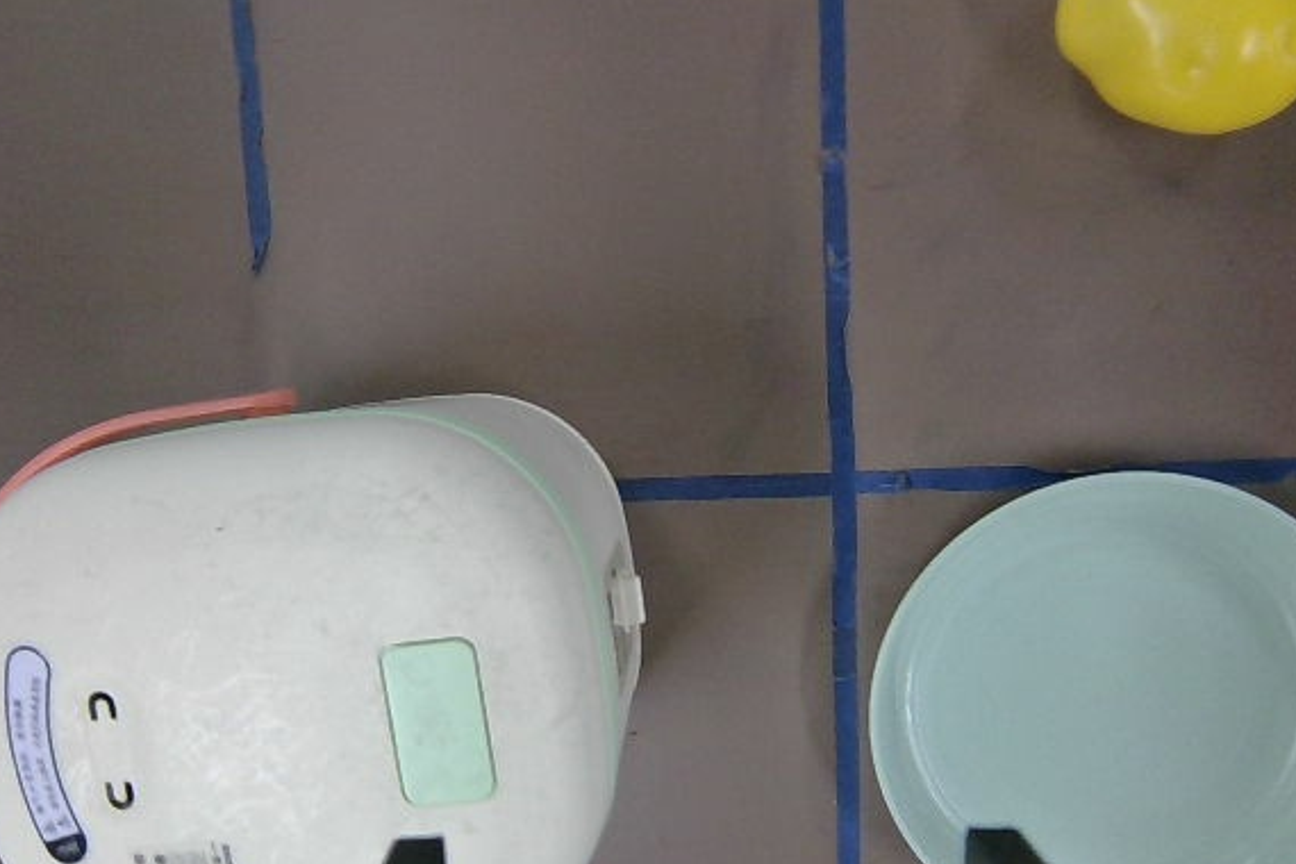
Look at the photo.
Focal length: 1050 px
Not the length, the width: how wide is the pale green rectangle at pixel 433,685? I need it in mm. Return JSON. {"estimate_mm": 26}
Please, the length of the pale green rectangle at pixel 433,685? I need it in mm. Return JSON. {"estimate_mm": 45}
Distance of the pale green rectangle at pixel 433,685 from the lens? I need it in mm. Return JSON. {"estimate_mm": 279}
